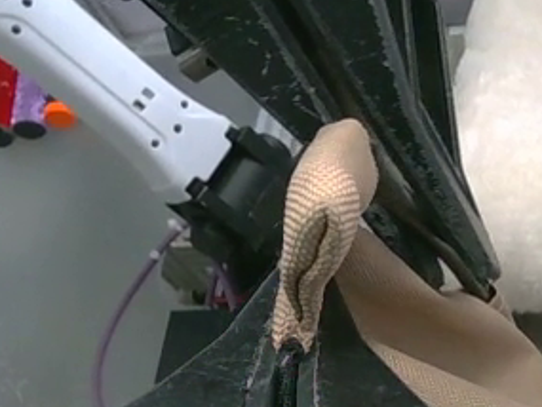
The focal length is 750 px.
| measured depth of pixel <124, 50> | 49.8 centimeters. |
| 3D dist pixel <354, 101> to pixel <124, 50> | 37.5 centimeters. |
| est. distance pixel <404, 107> to pixel <324, 61> | 1.8 centimeters. |
| pixel <354, 101> depth (from camera) | 14.9 centimeters. |
| camera range to pixel <375, 406> | 8.2 centimeters. |
| additional distance pixel <97, 288> beyond pixel <84, 84> | 20.7 centimeters. |
| pixel <404, 107> depth from viewpoint | 14.7 centimeters. |
